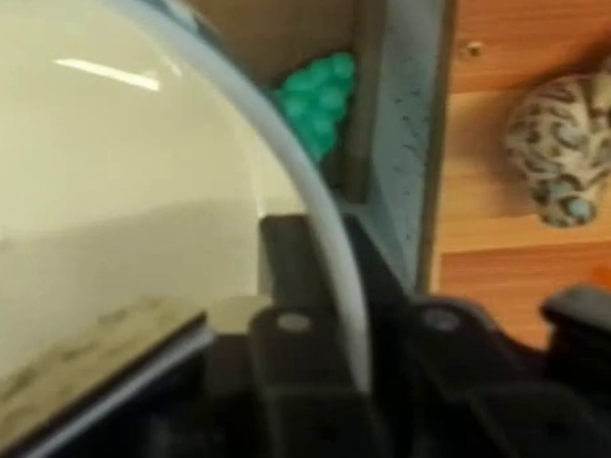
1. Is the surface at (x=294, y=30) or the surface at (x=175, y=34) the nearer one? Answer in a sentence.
The surface at (x=175, y=34) is in front.
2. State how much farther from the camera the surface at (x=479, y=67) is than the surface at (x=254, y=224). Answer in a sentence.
I'd say 12.1 centimeters.
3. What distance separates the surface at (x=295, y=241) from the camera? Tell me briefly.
Depth: 15.7 centimeters.
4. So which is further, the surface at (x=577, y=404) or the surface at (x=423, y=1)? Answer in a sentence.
The surface at (x=423, y=1), it's more distant.
